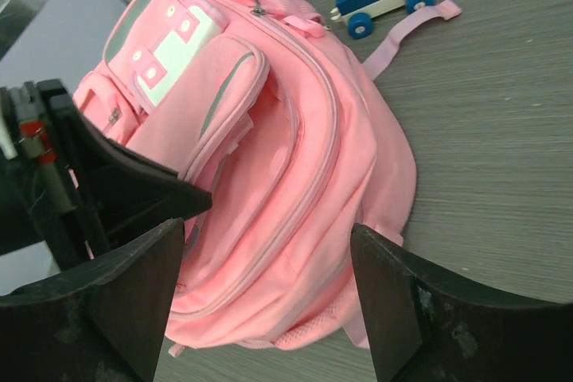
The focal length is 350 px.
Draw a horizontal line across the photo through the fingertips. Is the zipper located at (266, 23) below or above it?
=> Above
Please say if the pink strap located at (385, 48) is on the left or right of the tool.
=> Right
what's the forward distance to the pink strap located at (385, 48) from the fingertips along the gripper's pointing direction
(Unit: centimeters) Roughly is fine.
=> 28 centimeters
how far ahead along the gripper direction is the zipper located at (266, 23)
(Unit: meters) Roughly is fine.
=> 0.21 meters
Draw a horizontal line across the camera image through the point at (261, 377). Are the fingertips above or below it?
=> Above
